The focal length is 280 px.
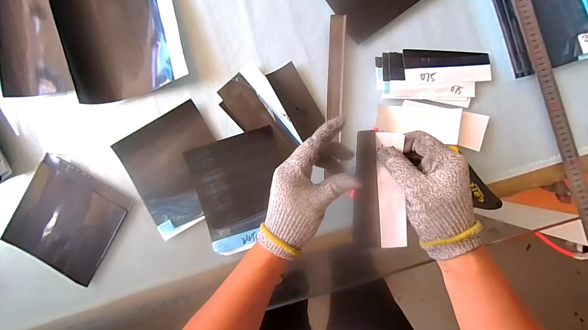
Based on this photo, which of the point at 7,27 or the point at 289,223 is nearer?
the point at 289,223

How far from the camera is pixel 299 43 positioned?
0.500 m

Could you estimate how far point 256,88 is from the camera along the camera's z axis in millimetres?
484

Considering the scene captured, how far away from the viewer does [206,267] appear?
1.601 ft

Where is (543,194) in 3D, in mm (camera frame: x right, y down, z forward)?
(616, 74, 706)

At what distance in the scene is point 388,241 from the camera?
0.328m

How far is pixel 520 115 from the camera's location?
0.470 metres

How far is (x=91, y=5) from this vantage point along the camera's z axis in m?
0.451

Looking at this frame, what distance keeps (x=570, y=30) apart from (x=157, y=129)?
697 millimetres

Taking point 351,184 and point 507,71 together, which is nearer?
point 351,184

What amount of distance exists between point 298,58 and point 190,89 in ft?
0.652

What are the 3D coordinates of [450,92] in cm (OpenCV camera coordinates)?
(25.7, -12.0, 46.8)

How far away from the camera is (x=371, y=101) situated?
471mm

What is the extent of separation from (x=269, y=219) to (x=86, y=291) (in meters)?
0.409

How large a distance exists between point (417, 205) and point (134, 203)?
0.460m

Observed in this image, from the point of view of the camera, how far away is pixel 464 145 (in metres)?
0.455

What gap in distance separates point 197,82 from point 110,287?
392 millimetres

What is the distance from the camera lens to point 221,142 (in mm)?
491

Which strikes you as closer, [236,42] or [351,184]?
[351,184]

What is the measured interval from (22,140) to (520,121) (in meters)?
0.875

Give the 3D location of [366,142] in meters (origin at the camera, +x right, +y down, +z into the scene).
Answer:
(0.077, -0.023, 0.300)
